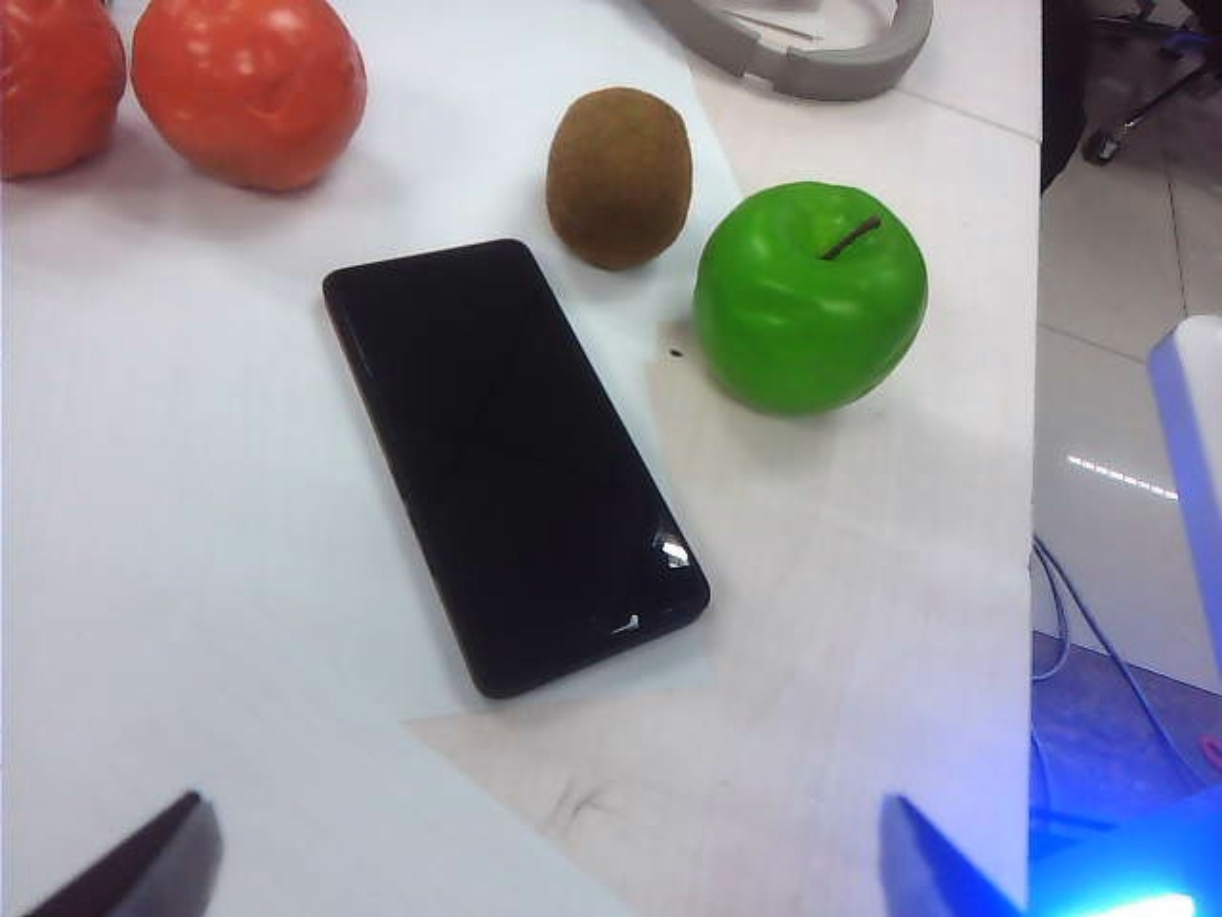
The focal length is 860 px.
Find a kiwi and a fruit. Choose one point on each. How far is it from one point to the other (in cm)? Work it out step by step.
Kiwi: at (621, 153), depth ≈ 32.0 cm
Fruit: at (812, 281), depth ≈ 28.3 cm
Difference across the image ≈ 8.3 cm
Depth difference = 32.0 − 28.3 = 3.7 cm
Total distance = √(difference across the image² + depth difference²) = √(8.3² + 3.7²) = 9.1 cm
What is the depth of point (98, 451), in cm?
27.2
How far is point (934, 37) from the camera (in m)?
0.510
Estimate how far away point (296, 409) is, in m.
0.294
